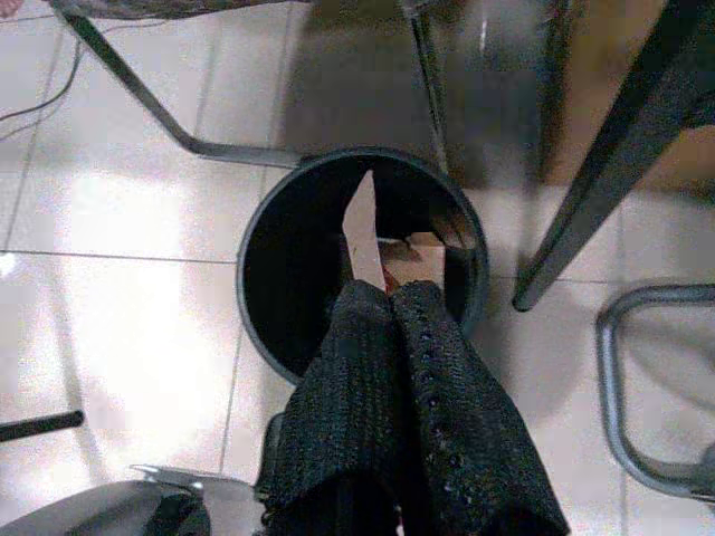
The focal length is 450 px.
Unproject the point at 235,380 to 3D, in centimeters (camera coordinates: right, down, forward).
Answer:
(-19.4, 18.7, 70.7)

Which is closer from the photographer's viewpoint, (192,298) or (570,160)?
(570,160)

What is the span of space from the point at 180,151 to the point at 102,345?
0.370 m

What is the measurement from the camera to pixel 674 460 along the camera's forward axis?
1.829 feet

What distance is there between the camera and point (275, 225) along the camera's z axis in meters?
0.499

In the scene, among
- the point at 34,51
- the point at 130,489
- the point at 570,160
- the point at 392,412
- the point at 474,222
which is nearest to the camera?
the point at 392,412

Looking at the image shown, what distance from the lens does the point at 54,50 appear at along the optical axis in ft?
3.151

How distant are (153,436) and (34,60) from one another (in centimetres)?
84.7

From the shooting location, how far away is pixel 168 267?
0.775m

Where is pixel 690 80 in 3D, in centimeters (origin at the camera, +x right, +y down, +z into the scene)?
(11.4, -6.2, 15.3)

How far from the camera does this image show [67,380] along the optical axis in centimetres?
77.9

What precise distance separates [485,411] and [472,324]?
38.6cm

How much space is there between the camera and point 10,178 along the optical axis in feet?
3.020

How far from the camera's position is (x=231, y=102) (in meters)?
0.812

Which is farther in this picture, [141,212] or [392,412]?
[141,212]

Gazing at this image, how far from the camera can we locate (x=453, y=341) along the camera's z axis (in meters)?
0.063

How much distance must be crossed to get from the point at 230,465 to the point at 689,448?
24.67 inches

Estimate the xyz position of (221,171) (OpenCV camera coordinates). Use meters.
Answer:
(-0.239, -0.159, 0.787)

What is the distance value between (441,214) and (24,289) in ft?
2.645

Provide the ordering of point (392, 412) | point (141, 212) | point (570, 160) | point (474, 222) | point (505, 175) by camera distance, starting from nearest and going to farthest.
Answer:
point (392, 412) → point (474, 222) → point (570, 160) → point (505, 175) → point (141, 212)

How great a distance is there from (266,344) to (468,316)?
0.662 ft

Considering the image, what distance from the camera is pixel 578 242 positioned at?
0.334 metres

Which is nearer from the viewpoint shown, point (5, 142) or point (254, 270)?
point (254, 270)
